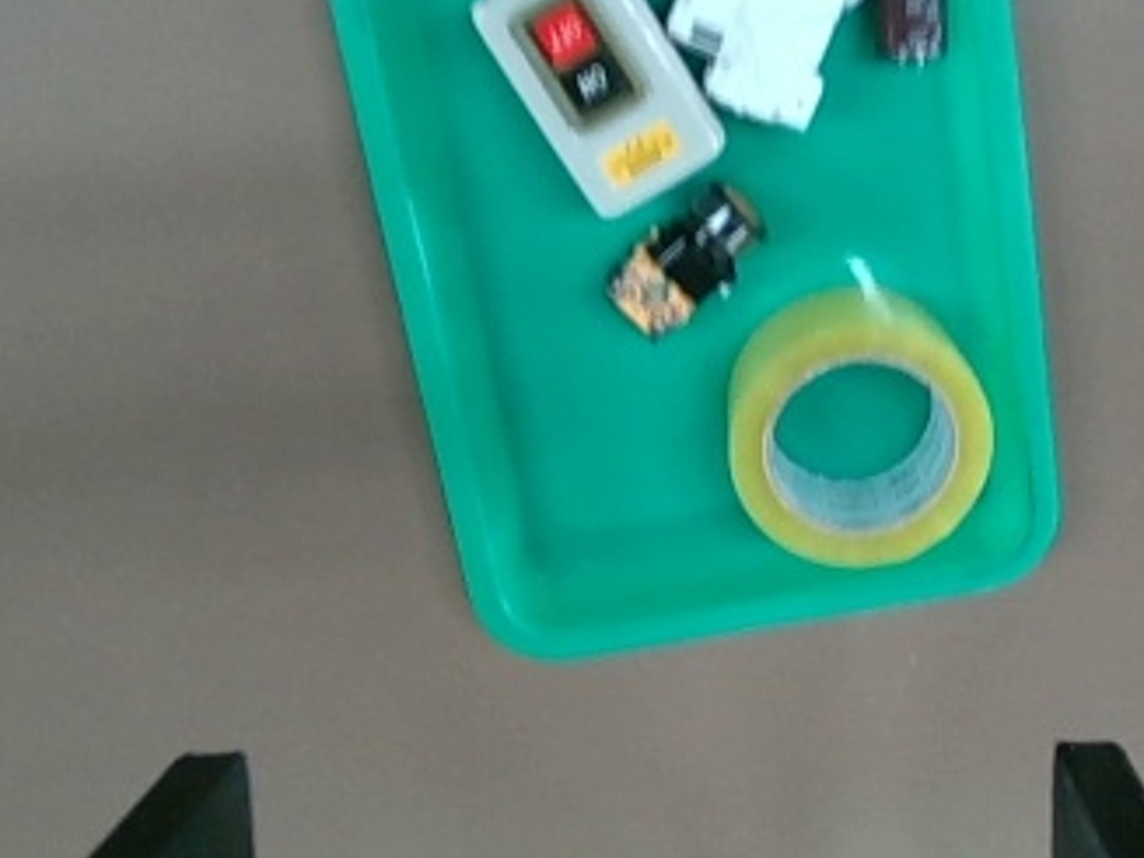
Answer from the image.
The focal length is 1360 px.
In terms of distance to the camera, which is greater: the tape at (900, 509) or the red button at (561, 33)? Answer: tape
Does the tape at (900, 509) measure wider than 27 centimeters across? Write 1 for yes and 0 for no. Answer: 0
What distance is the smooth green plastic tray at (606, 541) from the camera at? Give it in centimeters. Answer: 62.0
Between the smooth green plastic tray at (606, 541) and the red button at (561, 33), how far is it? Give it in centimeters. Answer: 24.1
